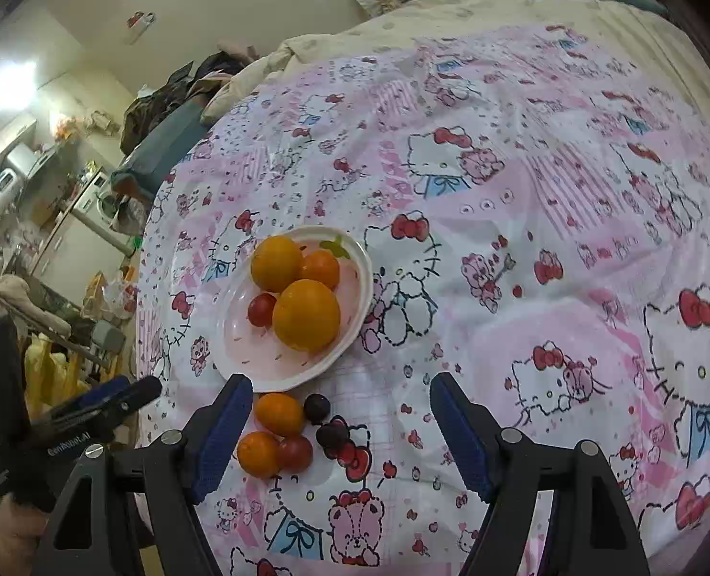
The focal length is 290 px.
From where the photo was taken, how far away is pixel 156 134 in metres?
0.53

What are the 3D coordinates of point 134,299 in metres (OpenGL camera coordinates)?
(-1.497, -0.060, -1.596)

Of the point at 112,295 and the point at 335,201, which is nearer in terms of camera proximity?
the point at 335,201

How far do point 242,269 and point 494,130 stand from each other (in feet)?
1.20

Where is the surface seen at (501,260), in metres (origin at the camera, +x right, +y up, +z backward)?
(0.127, 0.025, -0.233)

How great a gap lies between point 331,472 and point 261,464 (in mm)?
61

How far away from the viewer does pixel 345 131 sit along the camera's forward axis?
0.45 meters

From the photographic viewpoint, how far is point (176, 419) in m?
0.28

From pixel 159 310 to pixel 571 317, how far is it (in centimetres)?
55.3

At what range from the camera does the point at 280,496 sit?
20.0 centimetres

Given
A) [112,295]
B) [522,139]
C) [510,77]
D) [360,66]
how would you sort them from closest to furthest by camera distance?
[522,139]
[510,77]
[360,66]
[112,295]

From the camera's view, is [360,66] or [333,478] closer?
[333,478]

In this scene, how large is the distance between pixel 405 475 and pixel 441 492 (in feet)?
0.10

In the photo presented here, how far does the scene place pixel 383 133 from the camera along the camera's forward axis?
409mm

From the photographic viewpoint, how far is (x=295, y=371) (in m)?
0.27

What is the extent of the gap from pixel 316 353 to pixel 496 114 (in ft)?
1.22

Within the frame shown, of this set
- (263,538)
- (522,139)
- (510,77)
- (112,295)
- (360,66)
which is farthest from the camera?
(112,295)

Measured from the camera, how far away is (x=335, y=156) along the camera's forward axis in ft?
1.36

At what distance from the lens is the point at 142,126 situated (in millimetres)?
673

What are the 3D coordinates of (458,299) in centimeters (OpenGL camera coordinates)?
(8.5, -0.9, -23.1)

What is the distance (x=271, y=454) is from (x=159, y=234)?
0.49m

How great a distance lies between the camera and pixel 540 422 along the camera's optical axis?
0.15 metres

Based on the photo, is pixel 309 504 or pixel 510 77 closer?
pixel 309 504
